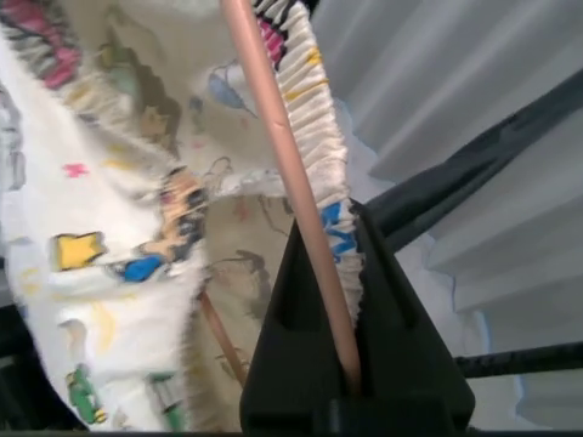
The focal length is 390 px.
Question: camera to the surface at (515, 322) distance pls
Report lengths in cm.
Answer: 131 cm.

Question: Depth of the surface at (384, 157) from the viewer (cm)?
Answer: 147 cm.

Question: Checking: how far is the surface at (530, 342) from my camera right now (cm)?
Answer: 127 cm.

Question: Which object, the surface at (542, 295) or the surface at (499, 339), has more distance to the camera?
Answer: The surface at (499, 339).

